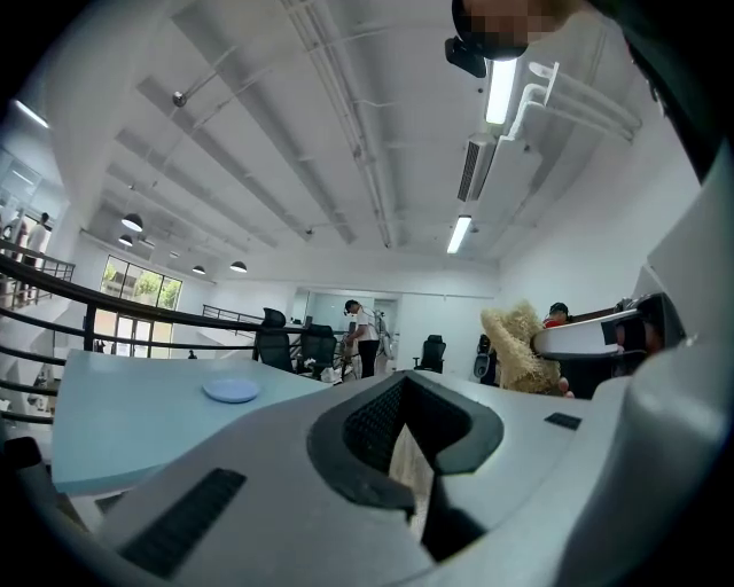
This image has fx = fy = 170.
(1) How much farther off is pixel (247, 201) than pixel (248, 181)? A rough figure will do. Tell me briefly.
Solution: 2 feet.
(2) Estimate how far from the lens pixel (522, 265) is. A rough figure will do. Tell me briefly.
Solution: Maybe 10 feet.
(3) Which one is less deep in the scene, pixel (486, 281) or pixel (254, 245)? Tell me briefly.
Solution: Looks like pixel (486, 281).
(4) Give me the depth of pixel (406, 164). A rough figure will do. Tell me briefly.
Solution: Maybe 8 feet.
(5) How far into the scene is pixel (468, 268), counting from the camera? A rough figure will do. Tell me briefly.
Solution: Looks like 13 feet.
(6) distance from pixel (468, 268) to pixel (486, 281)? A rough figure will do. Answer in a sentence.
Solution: That's roughly 2 feet.
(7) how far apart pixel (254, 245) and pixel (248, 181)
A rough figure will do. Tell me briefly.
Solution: Looks like 10 feet.
